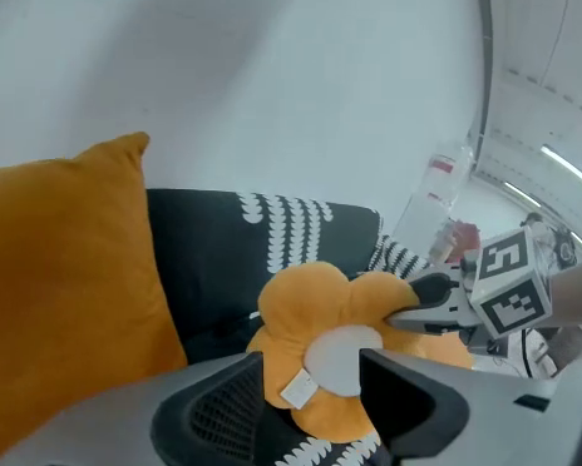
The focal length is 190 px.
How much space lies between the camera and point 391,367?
58 millimetres

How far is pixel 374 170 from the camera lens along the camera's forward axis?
28.64 inches

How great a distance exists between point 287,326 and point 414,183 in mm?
1311

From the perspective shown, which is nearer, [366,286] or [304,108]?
[366,286]

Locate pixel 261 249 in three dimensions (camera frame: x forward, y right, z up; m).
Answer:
(0.422, -0.066, -0.037)

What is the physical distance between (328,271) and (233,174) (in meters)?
0.277

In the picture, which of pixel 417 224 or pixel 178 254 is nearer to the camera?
pixel 178 254

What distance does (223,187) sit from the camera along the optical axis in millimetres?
383

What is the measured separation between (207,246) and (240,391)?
1.010 feet

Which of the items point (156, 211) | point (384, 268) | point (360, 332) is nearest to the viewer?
point (360, 332)

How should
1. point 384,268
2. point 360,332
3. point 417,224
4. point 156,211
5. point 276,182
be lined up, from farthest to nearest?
point 417,224
point 384,268
point 276,182
point 156,211
point 360,332

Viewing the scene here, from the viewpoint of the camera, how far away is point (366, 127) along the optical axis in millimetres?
570

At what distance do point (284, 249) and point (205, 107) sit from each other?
0.339 m

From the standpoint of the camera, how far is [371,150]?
652 millimetres

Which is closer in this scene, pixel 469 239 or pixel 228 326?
pixel 228 326

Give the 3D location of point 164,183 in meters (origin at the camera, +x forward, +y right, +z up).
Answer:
(0.306, -0.220, 0.091)

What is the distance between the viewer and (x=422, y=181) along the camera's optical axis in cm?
118.7

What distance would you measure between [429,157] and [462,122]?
0.924 meters

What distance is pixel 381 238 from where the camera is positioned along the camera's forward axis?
2.943 ft

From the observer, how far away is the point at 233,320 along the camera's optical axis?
1.356 feet

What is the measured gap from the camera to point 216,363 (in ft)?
0.225

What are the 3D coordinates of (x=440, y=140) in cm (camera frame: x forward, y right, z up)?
(108.8, 105.1, 70.8)

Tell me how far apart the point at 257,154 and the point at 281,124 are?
0.281 feet
